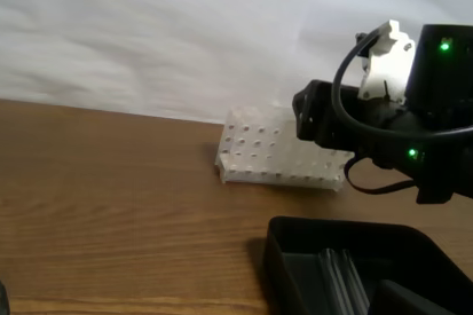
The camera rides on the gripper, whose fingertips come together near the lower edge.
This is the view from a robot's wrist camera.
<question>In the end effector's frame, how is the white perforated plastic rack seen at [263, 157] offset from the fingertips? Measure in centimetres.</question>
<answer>right 8.0 cm, then down 14.0 cm, then forward 38.8 cm</answer>
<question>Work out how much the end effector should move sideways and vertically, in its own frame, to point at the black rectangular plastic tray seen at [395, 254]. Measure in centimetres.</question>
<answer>right 21.5 cm, then down 19.5 cm</answer>
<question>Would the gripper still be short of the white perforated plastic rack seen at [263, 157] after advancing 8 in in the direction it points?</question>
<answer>yes</answer>
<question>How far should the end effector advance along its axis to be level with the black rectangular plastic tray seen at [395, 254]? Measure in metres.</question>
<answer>~0.263 m</answer>
